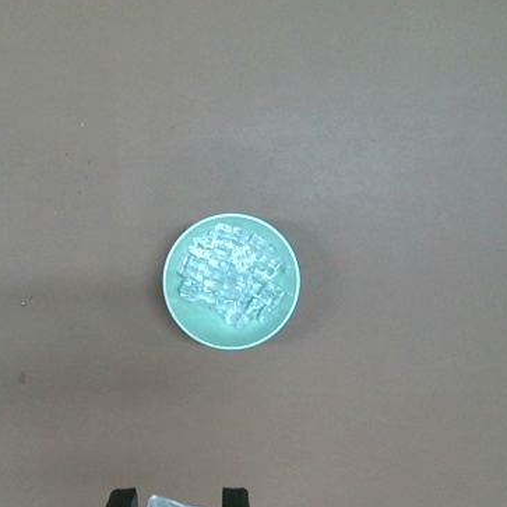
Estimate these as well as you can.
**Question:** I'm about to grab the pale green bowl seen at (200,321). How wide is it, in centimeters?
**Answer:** 13.7 centimeters

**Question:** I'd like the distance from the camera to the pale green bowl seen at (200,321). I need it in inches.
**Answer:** 22.1 inches

